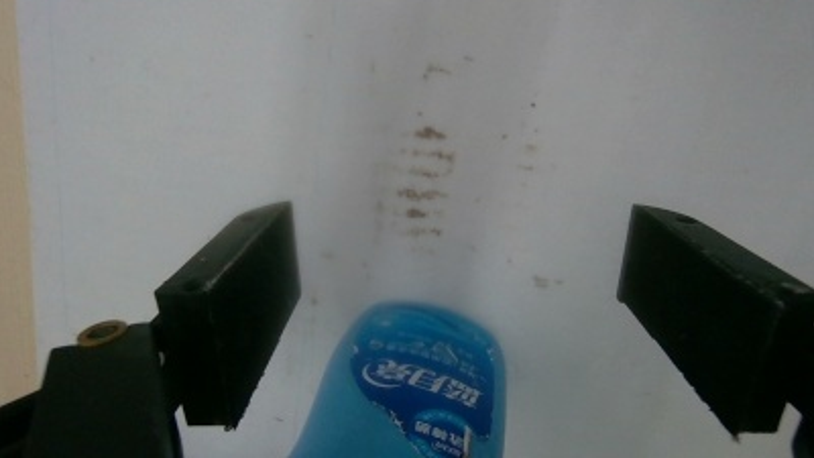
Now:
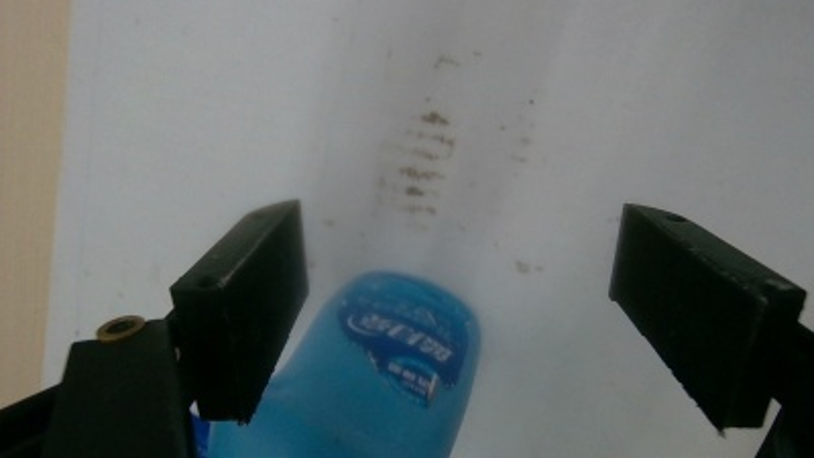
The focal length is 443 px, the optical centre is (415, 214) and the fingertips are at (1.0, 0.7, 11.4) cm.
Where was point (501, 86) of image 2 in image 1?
[498, 92]
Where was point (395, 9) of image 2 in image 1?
[374, 18]
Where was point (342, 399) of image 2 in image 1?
out of view
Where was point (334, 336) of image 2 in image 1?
[351, 395]
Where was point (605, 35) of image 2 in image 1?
[604, 27]
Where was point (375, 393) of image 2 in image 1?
out of view
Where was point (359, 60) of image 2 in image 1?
[340, 77]
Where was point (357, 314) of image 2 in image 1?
[371, 363]
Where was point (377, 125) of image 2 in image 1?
[368, 146]
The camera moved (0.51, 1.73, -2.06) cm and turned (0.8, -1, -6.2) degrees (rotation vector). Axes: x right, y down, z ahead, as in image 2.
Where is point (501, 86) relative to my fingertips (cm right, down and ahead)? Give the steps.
In image 1: (498, 92)
Lens distortion: small
With the camera's turn undone = (498, 92) rotated by (-0.8, 1, 6.2) degrees = (518, 108)
Parallax in y = 108 - 86 = 22 px
Pixels from centre = 108 - 214 = -106 px
Depth = (focal length * move down - pixels from centre * move ahead) / parallax = (443 * 1.73 - (-106) * (-2.06)) / 22 = (766.39 - 218.36) / 22 = 548.03 / 22 = 24.9 cm
Right of the camera = (x - centre x) * depth / focal length = (501 - 415) * 24.9 / 443 = 4.8 cm
Down from the camera = (y - centre y) * depth / focal length = (86 - 214) * 24.9 / 443 = -7.2 cm
Offset = (right, down, depth) - fingertips = (4.8, -7.2, 24.9) - (1.0, 0.7, 11.4) = (3.8, -7.9, 13.5) cm
Between the fingers? no
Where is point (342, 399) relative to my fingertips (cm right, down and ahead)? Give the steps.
In image 1: out of view, so can't triangulate
Depth by eye ~ 16.3 cm
Right of the camera = (x - centre x) * depth / focal length = (342 - 415) * 16.3 / 443 = -2.7 cm
Down from the camera = (y - centre y) * depth / focal length = (399 - 214) * 16.3 / 443 = 6.8 cm
Offset = (right, down, depth) - fingertips = (-2.7, 6.8, 16.3) - (1.0, 0.7, 11.4) = (-3.7, 6.1, 4.9) cm
Between the fingers? no
